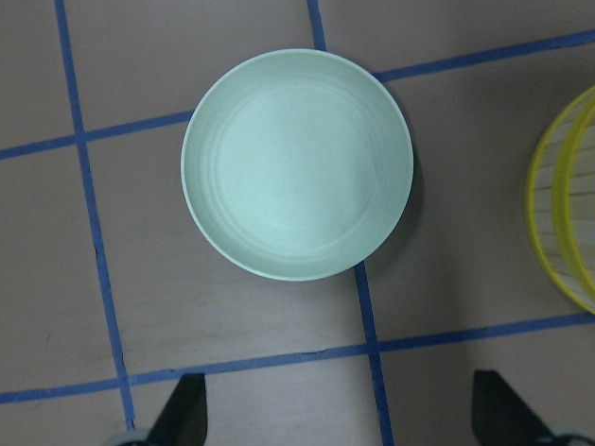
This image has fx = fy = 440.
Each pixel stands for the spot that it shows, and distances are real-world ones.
The spot at pixel x=316, y=162 and the spot at pixel x=511, y=268 are 0.19 m apart.
From the viewpoint of this photo, the spot at pixel x=511, y=268 is 0.38 m away.
The spot at pixel x=146, y=42 is at a depth of 0.41 m.
From the lens, the spot at pixel x=316, y=162 is about 0.40 m away.
The distance from the camera to the spot at pixel x=358, y=213 is 0.39 m.
